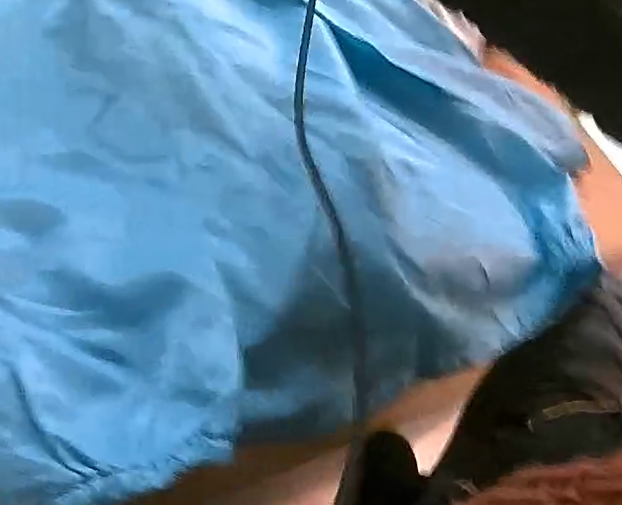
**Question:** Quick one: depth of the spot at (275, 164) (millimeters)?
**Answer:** 381 mm

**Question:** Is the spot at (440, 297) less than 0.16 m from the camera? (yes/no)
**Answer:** no

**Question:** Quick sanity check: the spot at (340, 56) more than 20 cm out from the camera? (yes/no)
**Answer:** yes

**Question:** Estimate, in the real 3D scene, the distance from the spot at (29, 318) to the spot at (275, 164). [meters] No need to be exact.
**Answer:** 0.20 m

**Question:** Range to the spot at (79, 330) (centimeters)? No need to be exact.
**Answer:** 26 cm

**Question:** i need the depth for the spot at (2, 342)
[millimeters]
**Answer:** 228 mm

